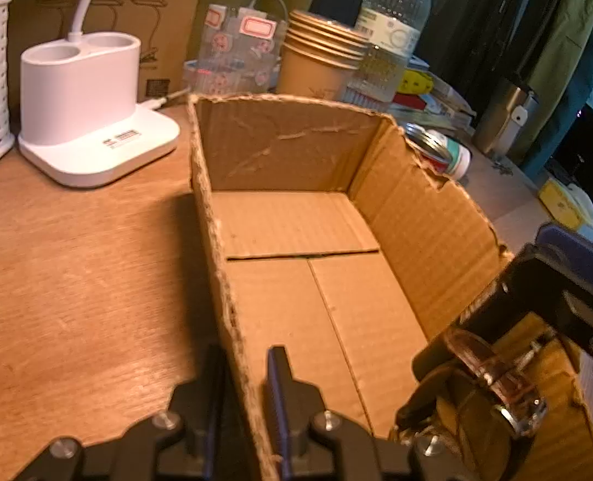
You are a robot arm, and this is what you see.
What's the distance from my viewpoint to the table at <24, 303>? It's 4.3 in away.
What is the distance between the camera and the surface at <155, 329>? Approximately 5.1 in.
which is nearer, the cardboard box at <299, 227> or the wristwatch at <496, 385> The wristwatch is in front.
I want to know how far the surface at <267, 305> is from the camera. 6.2 in, roughly.
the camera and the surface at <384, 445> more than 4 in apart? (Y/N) N
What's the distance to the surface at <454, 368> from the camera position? Close to 3.9 in.
